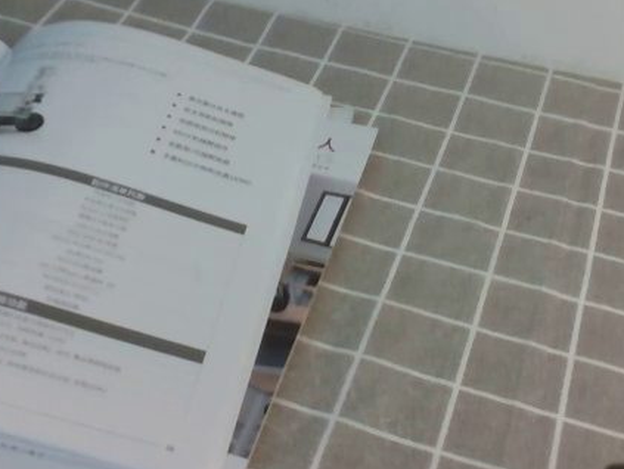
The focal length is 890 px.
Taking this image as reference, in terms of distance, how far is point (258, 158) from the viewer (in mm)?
498

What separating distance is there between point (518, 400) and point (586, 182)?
0.172m

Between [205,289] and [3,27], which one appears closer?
[205,289]

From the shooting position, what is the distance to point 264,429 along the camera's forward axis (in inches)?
15.29

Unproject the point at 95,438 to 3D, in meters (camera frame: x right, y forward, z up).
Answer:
(-0.087, 0.355, -0.082)

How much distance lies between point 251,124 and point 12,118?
13.0 cm

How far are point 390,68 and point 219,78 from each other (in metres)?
0.123

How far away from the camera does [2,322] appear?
0.384m

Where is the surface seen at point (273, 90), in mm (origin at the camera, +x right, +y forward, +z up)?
(-23, 548, 87)

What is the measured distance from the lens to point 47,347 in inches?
14.93

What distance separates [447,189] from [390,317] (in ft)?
0.352

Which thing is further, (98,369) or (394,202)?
(394,202)

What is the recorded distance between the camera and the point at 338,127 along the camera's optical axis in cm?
53.9

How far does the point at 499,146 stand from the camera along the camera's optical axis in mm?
547

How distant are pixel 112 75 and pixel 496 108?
0.779 feet

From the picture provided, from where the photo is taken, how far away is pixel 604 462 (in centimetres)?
39.0

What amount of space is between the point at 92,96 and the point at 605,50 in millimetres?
325

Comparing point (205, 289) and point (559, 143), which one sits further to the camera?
point (559, 143)

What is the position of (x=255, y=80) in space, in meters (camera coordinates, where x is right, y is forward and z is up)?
(-0.034, 0.551, 0.093)

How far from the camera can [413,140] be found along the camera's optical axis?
1.791 ft

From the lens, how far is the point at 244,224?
1.501ft
